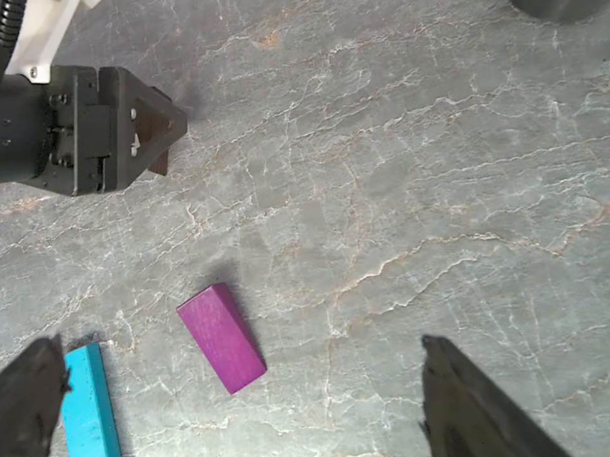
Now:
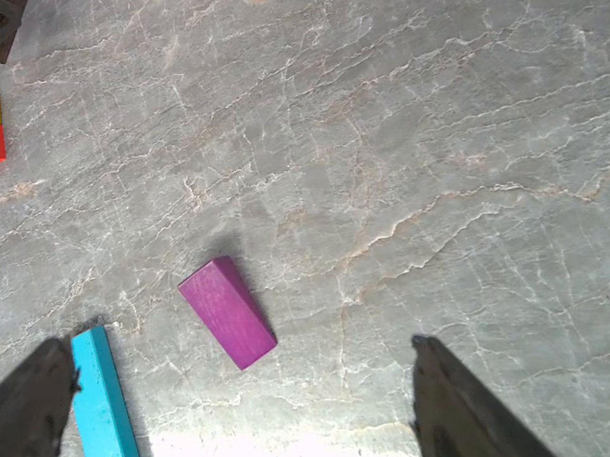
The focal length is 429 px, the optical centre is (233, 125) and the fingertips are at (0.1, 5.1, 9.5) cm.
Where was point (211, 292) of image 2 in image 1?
[208, 316]
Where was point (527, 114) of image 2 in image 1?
[505, 171]
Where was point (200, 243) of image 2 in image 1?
[199, 268]
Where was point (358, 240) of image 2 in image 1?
[348, 277]
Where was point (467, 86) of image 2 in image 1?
[453, 142]
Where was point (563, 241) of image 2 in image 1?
[533, 290]
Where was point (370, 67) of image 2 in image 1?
[367, 116]
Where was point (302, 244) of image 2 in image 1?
[296, 277]
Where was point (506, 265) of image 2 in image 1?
[482, 309]
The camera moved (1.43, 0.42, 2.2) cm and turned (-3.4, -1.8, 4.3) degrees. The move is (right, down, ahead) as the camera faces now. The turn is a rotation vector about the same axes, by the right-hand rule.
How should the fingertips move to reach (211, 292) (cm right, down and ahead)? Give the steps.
In image 1: (208, 316)
Lens distortion: small
Without the rotation = (208, 316) rotated by (3.4, 1.8, -4.3) degrees = (235, 287)
Disparity in x = 235 − 211 = 24 px
Pixels from centre = 235 − 233 = 2 px
Depth = (focal length × move right − pixels from centre × move ahead) / disparity = (429 × 1.43 − 2 × 2.2) / 24 = (613.47 − 4.4) / 24 = 609.07 / 24 = 25.4 cm
Right of the camera ≈ -1.3 cm
Down from the camera ≈ 9.2 cm
Offset = (right, down, depth) − fingertips = (-1.3, 9.2, 25.4) − (0.1, 5.1, 9.5) = (-1.4, 4.1, 15.9) cm
Between the fingers? no
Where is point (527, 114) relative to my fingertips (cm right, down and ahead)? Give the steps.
In image 1: (505, 171)
Lens distortion: small, but non-square pixels can throw off triangulation
Depth by eye ≈ 24.0 cm
Right of the camera = (x − centre x) × depth / focal length = (527 − 233) × 24.0 / 429 = 16.4 cm
Down from the camera = (y − centre y) × depth / focal length = (114 − 125) × 24.0 / 429 = -0.6 cm
Offset = (right, down, depth) − fingertips = (16.4, -0.6, 24.0) − (0.1, 5.1, 9.5) = (16.3, -5.7, 14.5) cm
Between the fingers? no
